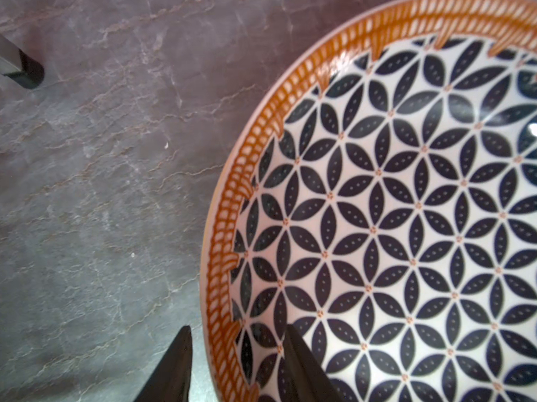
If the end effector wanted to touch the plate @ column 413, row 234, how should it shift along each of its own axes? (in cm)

right: 9.0 centimeters, up: 2.2 centimeters and forward: 3.7 centimeters

